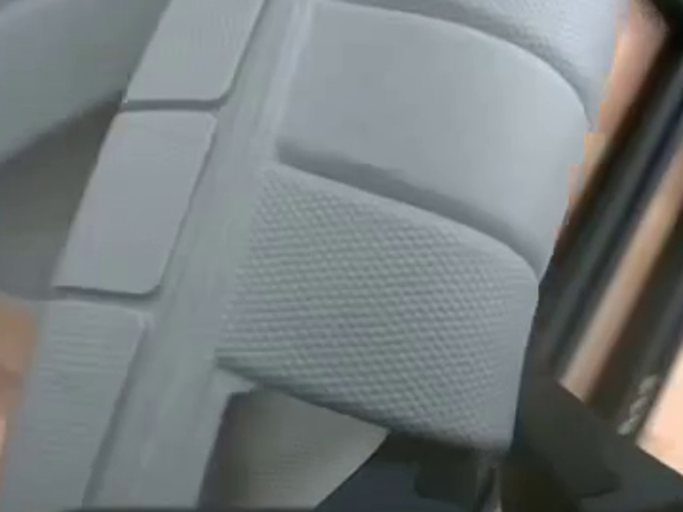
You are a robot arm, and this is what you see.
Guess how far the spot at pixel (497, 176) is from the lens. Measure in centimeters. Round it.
About 8 cm

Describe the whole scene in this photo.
A grey, curved object with raised panels fills most of the close-up view, and one of its panels has a bumpy, woven-looking texture. Dark bar-like shapes and patches of orange-tan show around the edges, and the image is somewhat blurry.

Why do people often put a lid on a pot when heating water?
A lid keeps heat in, so the water boils sooner.

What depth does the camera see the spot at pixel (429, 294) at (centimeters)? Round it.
About 8 cm

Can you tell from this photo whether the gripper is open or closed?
No, the view is too close and unclear to tell whether the gripper is open or closed.

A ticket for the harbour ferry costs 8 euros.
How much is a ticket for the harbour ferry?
8 euros

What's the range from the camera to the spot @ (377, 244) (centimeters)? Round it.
About 8 cm

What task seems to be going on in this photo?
The photo doesn't make a particular task clear, as it mainly shows a close-up of a grey object with panels.

